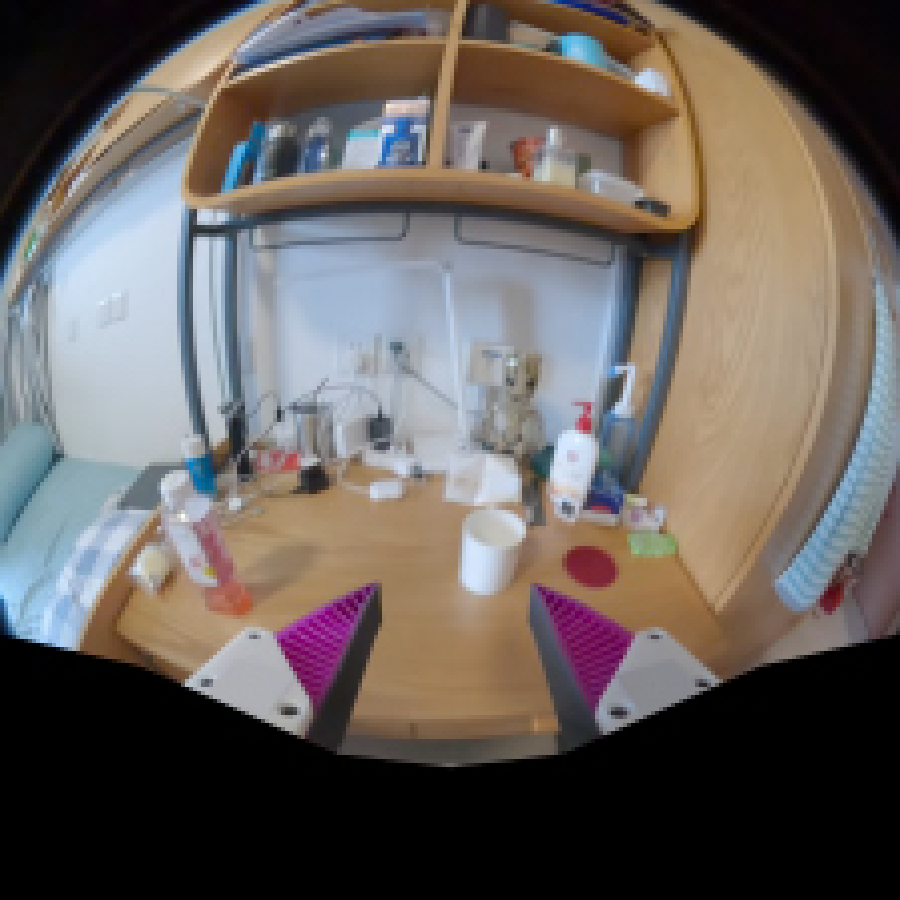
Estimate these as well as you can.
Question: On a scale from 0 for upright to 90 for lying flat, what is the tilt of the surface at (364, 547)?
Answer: 90°

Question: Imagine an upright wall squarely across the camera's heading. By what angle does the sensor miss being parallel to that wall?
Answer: 28°

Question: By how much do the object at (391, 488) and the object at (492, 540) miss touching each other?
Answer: 7.1 inches

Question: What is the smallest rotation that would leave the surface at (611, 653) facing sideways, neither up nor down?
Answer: 59°

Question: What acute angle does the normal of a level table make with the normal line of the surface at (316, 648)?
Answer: 25°

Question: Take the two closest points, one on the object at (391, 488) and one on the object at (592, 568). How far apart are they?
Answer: 11.3 inches

